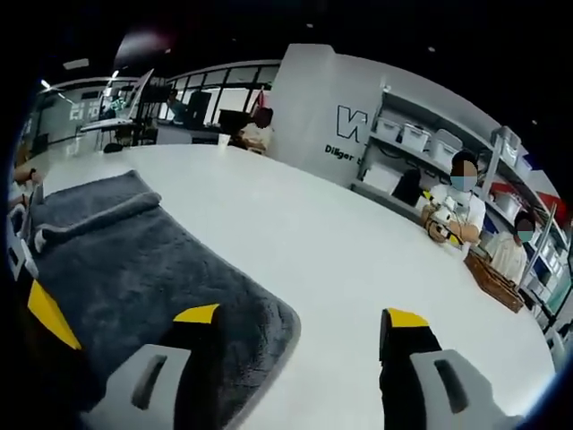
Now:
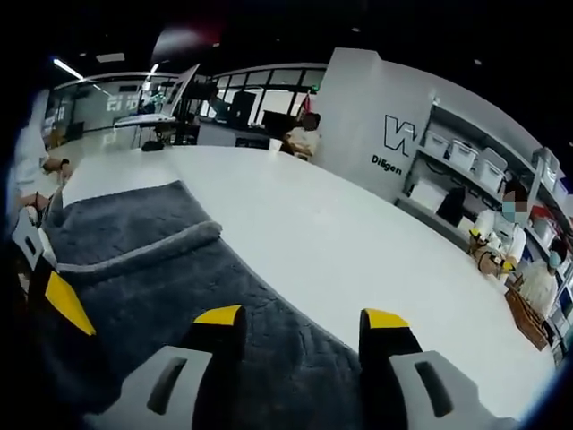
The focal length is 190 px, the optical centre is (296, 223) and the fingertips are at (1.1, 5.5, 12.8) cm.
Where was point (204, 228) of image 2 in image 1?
[146, 197]
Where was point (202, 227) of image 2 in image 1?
[145, 196]
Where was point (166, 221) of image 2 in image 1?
[122, 198]
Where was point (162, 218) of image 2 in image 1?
[119, 196]
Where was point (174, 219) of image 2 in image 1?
[128, 196]
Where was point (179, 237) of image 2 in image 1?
[128, 203]
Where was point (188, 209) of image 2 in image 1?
[139, 189]
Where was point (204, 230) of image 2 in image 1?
[146, 198]
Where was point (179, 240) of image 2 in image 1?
[128, 205]
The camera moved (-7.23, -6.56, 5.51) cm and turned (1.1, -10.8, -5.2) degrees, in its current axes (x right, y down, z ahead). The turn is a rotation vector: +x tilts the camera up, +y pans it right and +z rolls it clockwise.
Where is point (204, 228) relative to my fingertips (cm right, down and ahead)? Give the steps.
Match in image 1: (146, 197)
Lens distortion: too large to triangulate
Depth ≈ 22.4 cm
Right of the camera ≈ -12.0 cm
Down from the camera ≈ 0.7 cm
From the fingertips = (right, down, depth) − fingertips = (-12.0, 0.7, 22.4) − (1.1, 5.5, 12.8) = (-13.1, -4.8, 9.6) cm
Between the fingers? no
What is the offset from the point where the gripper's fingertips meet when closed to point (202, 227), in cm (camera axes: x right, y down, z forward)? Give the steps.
Match in image 1: (145, 196)
Lens distortion: too large to triangulate
Depth ≈ 22.3 cm
Right of the camera ≈ -12.1 cm
Down from the camera ≈ 0.5 cm
From the fingertips = (right, down, depth) − fingertips = (-12.1, 0.5, 22.3) − (1.1, 5.5, 12.8) = (-13.2, -5.0, 9.5) cm
Between the fingers? no
